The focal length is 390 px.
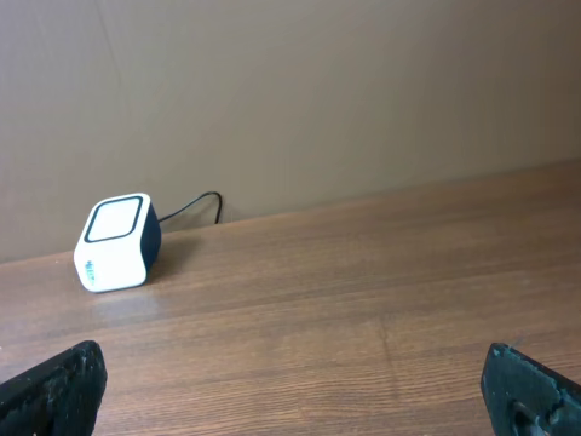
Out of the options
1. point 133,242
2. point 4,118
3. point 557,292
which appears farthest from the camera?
point 4,118

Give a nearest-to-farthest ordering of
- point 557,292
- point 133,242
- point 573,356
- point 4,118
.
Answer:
point 573,356, point 557,292, point 133,242, point 4,118

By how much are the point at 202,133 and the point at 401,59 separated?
0.31 m

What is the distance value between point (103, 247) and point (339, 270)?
298 millimetres

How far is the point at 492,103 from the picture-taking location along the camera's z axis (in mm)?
578

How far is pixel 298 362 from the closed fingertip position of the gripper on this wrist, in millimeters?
267

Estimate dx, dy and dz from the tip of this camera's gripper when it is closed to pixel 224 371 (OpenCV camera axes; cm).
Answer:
(-6.0, 10.3, 25.8)

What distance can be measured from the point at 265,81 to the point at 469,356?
1.414 ft

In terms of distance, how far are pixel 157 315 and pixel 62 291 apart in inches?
7.39

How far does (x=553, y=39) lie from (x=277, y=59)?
1.271 feet

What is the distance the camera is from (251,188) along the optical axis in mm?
631

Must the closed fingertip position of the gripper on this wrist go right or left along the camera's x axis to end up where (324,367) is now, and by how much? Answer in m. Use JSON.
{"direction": "right", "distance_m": 0.029}

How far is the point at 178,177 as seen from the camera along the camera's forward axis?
62.1 cm

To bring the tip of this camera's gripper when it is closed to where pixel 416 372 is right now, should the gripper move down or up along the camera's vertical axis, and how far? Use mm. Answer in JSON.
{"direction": "down", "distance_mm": 89}

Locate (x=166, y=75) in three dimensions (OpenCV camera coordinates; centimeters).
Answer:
(-17.5, -20.1, 55.3)

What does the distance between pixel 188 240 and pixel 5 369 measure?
0.28m

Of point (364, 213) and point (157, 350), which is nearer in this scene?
point (157, 350)

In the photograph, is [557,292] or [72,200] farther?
[72,200]

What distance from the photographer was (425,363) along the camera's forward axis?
318 mm

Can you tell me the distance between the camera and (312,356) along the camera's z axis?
0.35 m

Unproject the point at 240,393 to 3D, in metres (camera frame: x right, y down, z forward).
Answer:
(-0.042, 0.146, 0.327)

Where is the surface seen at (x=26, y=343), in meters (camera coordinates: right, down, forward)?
(-0.302, 0.143, 0.447)

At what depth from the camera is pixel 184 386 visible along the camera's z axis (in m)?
0.34

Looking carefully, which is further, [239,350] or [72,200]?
[72,200]

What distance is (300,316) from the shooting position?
1.314 feet

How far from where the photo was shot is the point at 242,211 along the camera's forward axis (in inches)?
25.53

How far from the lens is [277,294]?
440 mm
